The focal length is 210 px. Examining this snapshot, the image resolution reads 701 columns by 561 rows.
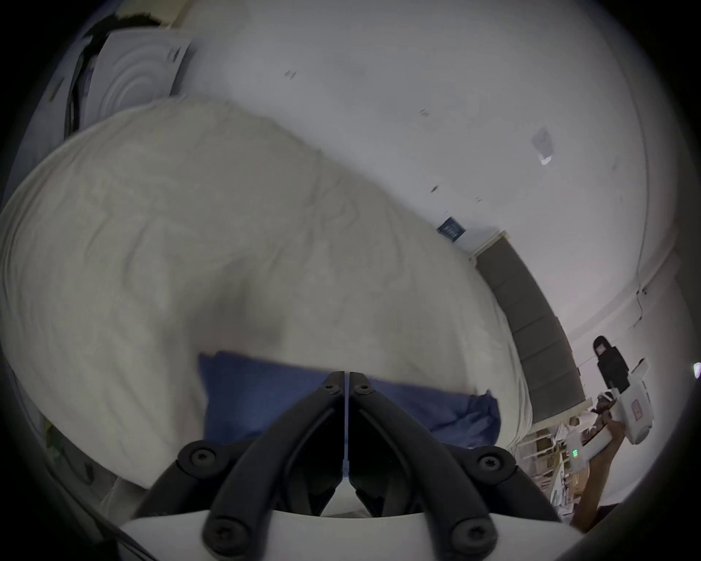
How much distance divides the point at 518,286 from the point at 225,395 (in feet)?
4.299

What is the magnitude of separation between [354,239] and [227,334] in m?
0.364

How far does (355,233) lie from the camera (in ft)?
1.703

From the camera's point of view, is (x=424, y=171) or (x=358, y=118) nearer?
(x=358, y=118)

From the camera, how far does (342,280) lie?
39.0 cm

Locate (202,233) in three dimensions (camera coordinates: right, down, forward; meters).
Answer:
(-0.227, -0.073, 0.261)

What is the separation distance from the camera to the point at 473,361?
542 mm

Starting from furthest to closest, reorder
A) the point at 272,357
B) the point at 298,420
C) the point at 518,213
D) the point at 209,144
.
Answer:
the point at 518,213 → the point at 209,144 → the point at 272,357 → the point at 298,420

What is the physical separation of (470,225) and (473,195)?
0.222m

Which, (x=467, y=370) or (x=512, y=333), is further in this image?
(x=512, y=333)

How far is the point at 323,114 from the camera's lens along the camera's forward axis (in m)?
0.781

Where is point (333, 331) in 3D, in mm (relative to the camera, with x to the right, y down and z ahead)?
(-27, 77, 316)

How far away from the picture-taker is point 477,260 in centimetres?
124.7

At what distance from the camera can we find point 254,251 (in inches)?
12.07

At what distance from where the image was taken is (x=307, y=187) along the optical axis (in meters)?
0.522

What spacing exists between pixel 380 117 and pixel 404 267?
775 mm

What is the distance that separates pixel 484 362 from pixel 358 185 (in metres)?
0.817

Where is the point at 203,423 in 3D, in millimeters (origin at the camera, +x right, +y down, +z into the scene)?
(-152, 147, 146)

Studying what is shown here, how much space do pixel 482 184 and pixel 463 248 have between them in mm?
492

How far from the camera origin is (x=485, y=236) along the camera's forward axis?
125.4 cm

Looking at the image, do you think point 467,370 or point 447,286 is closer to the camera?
point 467,370

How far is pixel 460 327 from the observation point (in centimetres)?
59.6

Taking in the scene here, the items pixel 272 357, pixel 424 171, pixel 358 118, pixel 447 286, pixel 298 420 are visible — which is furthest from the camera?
pixel 424 171
